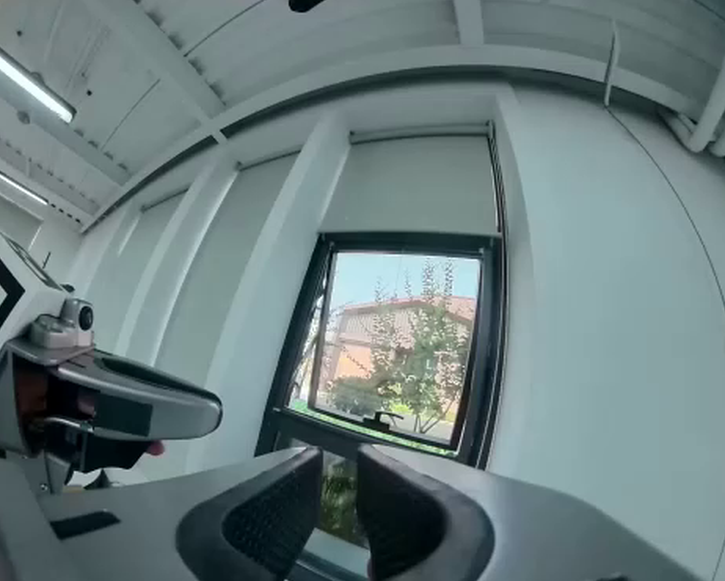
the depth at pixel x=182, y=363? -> Its depth is about 39.4 in.
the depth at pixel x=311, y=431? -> Its depth is about 28.8 in.
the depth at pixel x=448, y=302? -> Its depth is about 38.3 in.
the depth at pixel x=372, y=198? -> Its depth is about 43.0 in.
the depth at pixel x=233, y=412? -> Its depth is about 25.1 in.
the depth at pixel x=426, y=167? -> Its depth is about 43.7 in.
